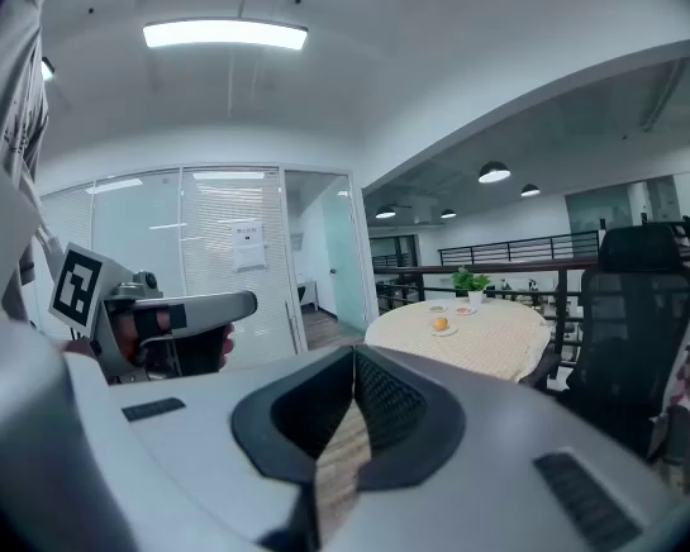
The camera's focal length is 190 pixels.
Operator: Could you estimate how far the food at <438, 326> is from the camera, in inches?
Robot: 37.0 inches
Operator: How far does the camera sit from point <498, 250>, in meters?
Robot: 5.491 meters
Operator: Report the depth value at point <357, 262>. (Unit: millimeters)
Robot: 2585 millimeters
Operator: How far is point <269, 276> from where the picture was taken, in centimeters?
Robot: 201.4 centimeters
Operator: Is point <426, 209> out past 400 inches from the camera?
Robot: nope
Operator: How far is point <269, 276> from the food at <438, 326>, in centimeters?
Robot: 171.6 centimeters
